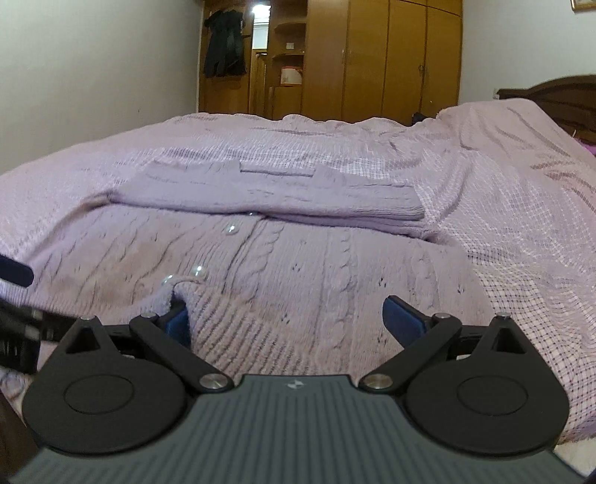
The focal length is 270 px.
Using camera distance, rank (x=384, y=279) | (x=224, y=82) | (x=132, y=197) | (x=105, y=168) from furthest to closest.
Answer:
1. (x=224, y=82)
2. (x=105, y=168)
3. (x=132, y=197)
4. (x=384, y=279)

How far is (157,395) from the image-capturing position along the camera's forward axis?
1.78 inches

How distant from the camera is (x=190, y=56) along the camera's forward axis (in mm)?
2572

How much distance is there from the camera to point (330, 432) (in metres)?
0.040

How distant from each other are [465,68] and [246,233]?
3.154 meters

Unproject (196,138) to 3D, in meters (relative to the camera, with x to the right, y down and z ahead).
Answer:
(-0.300, -0.281, 0.750)

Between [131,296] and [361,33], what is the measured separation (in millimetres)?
3012

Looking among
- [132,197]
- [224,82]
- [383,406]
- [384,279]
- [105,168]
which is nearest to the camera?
[383,406]

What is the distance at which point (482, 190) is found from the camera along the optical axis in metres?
0.479

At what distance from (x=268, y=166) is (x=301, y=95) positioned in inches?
99.30

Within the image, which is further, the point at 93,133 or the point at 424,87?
the point at 424,87

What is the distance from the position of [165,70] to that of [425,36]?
2764 mm

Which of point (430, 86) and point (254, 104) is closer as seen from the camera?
point (430, 86)

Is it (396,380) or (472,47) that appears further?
(472,47)

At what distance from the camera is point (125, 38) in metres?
1.554

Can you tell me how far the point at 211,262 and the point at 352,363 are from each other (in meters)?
0.127

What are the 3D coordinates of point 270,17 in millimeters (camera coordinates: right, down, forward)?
(-320, -2554, 2516)

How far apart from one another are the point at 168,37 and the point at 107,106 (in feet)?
3.649

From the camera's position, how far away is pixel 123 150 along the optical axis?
0.595 m

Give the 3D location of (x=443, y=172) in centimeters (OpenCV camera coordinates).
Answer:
(33.9, -14.0, 56.4)

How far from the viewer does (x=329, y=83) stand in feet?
8.174

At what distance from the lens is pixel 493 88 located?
5.585 feet

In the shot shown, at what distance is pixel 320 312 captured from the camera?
0.173m
